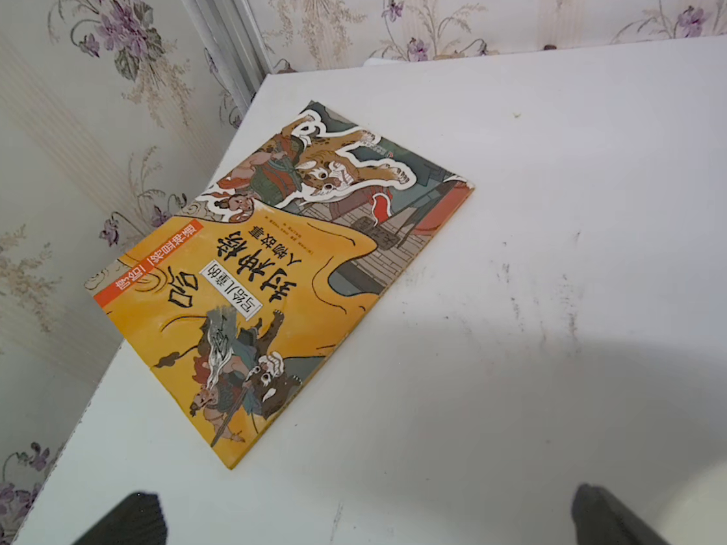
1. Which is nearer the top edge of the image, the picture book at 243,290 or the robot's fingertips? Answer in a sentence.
The picture book at 243,290 is nearer the top of the image than the robot's fingertips.
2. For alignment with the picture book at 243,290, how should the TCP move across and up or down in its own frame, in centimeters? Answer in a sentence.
Shift 8.4 centimetres left and 6.2 centimetres down.
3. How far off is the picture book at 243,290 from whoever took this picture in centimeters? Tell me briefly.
29.6 centimetres from the camera.
